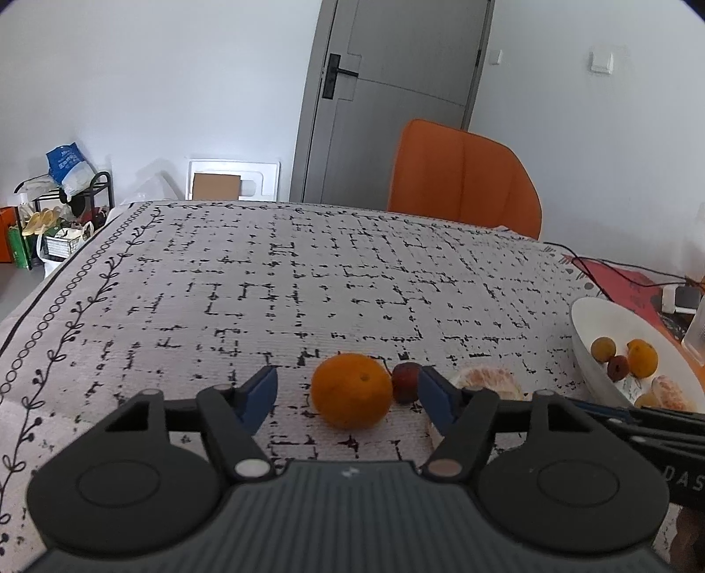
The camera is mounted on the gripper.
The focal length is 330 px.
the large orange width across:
4.3 cm
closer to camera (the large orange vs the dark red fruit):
the large orange
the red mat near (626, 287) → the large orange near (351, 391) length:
66.2 cm
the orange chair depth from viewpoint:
76.1 cm
